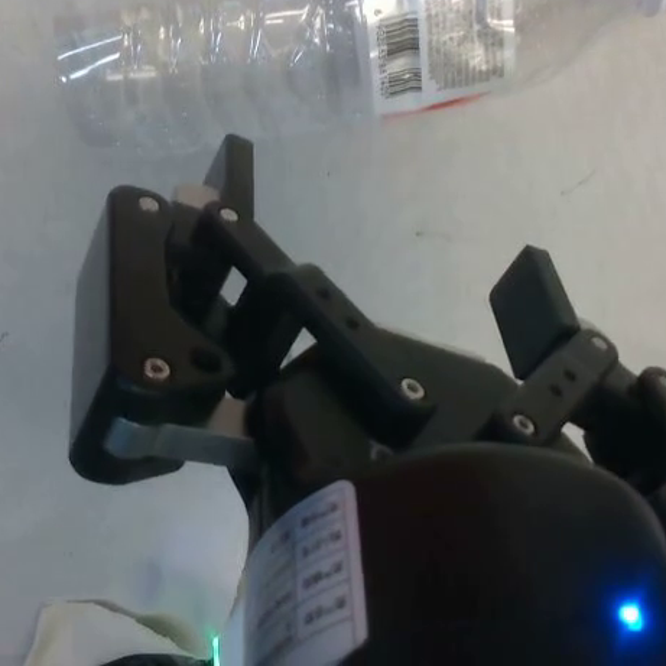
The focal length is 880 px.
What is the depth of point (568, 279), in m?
0.451
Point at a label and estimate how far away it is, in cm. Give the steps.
Location: (439, 26)
Endpoints: (369, 44), (515, 44)
Apparent size = 515 - 369 = 146 px
Actual size ≈ 4.8 cm
Distance from the camera = focal length · actual size / apparent size = 880 · 4.8 / 146 = 28.9 cm
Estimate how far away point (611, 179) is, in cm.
40.7
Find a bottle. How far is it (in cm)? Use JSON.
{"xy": [176, 59], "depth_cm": 29.2}
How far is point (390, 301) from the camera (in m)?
0.456
